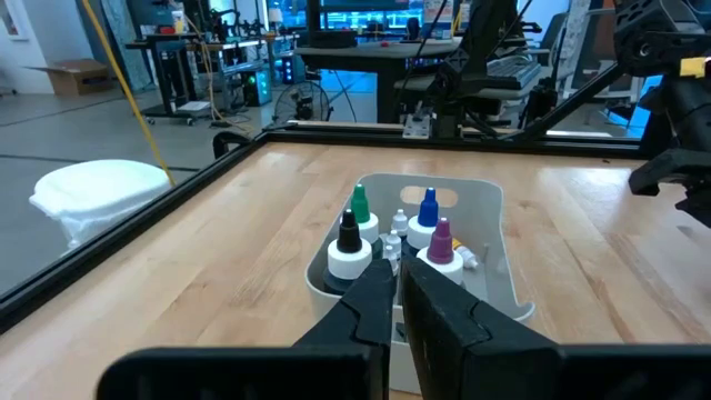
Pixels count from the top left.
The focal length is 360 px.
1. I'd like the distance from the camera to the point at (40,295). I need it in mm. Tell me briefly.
The point at (40,295) sits about 324 millimeters away.
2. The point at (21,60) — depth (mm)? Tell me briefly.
Around 4502 millimeters.
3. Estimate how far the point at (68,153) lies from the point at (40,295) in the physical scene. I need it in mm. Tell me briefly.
My estimate is 3358 millimeters.
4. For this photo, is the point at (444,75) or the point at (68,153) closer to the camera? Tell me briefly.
The point at (444,75) is closest.
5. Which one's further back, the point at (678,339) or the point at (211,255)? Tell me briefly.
I think the point at (211,255).
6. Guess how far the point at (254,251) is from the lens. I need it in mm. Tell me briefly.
I'd estimate 397 millimeters.
